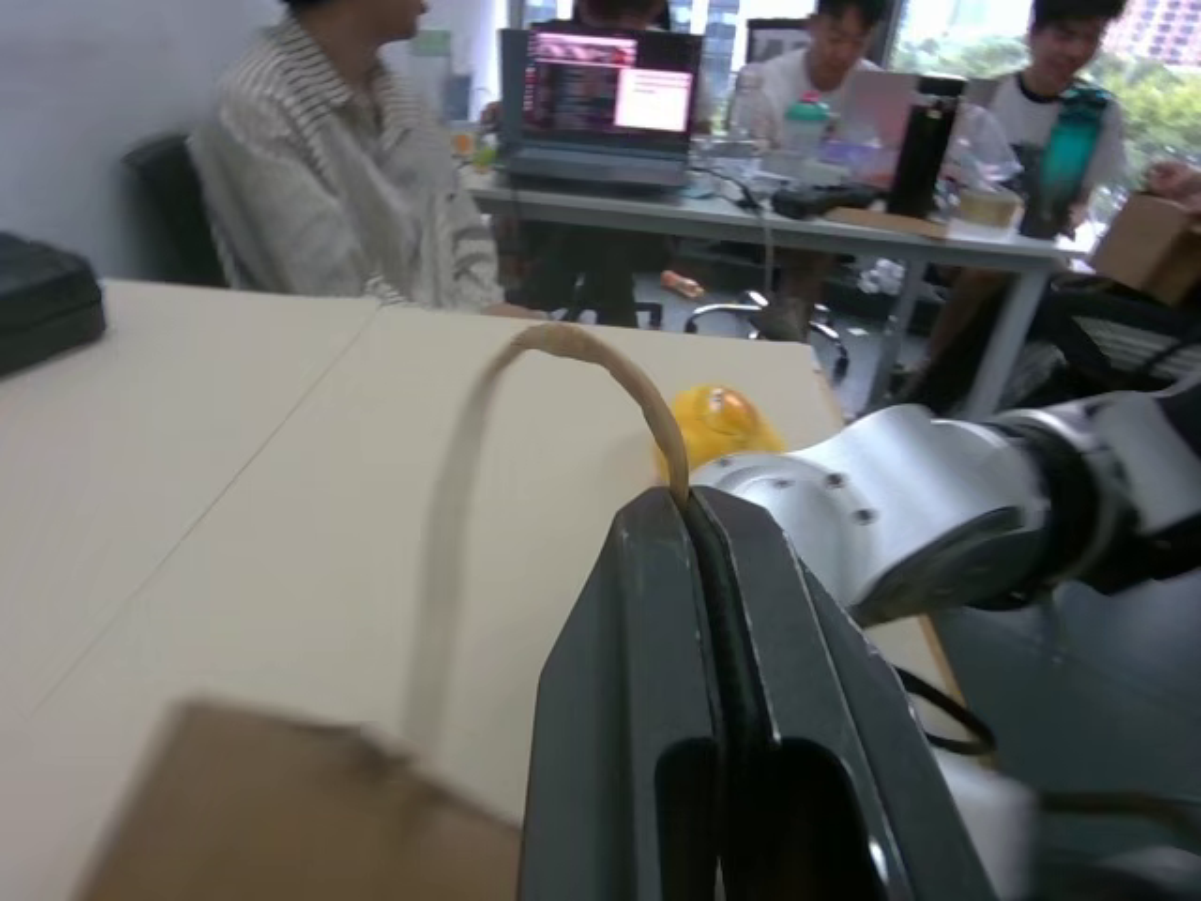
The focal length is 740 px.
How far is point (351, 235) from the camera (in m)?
0.876
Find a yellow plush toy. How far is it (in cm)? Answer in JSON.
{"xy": [719, 421], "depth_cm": 46.8}
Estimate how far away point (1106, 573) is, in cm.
27.1
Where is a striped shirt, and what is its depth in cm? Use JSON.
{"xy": [334, 198], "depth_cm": 87.4}
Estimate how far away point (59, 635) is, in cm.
36.7
